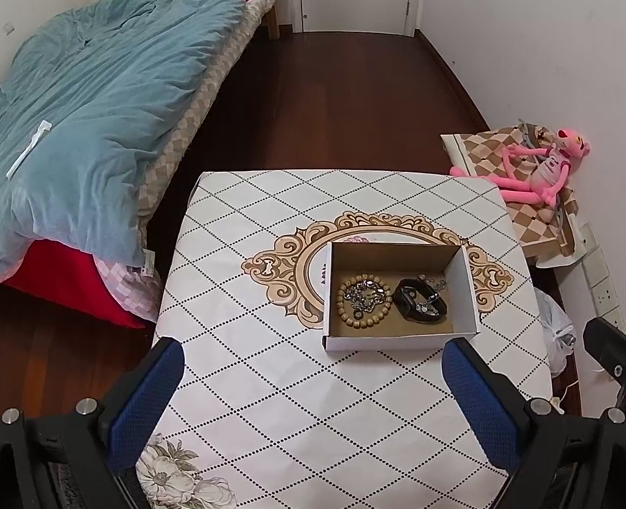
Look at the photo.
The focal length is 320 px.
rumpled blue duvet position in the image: (73, 115)
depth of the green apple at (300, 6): not found
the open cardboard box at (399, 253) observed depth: 0.397 m
